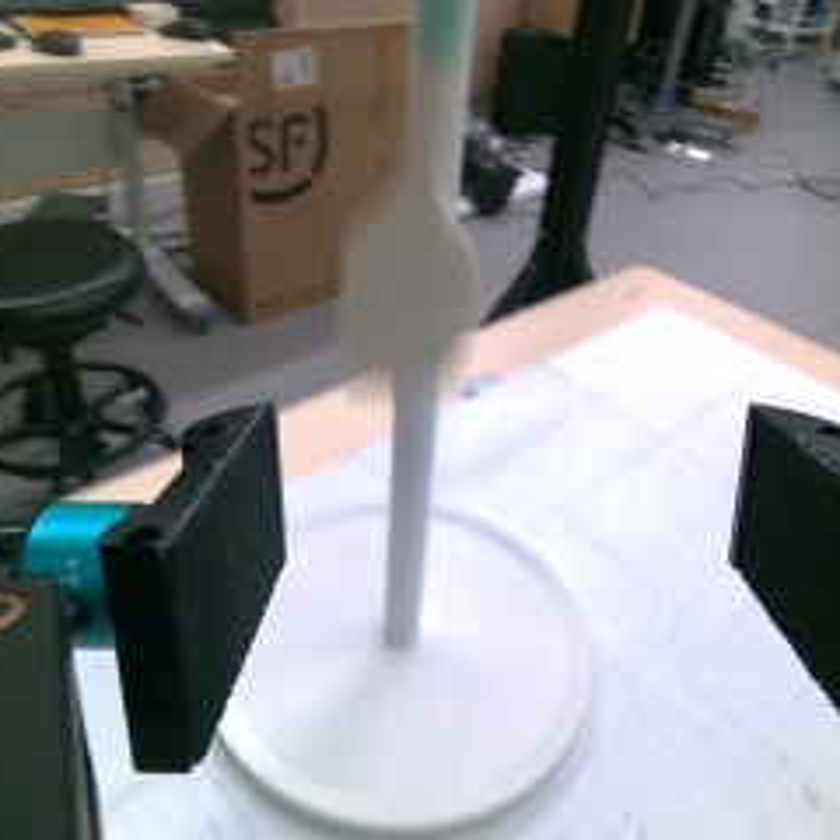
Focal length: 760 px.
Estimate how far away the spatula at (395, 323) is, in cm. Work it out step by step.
Physical span ≈ 4.9 cm
Edge pixels: (344, 323), (470, 323)
Span in pixels = 470 − 344 = 126 px
Depth = focal length × physical span ÷ span in pixels = 760 × 4.9 ÷ 126 = 29.6 cm
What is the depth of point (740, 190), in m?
3.165
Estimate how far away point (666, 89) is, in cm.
369.4
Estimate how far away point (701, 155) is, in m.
3.441
